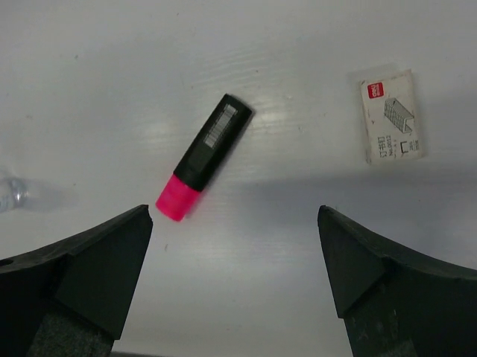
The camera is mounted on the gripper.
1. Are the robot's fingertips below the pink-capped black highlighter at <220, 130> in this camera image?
yes
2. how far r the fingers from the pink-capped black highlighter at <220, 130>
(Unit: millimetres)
80
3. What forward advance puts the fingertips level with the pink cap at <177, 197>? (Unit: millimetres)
50
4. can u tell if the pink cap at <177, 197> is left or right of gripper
left
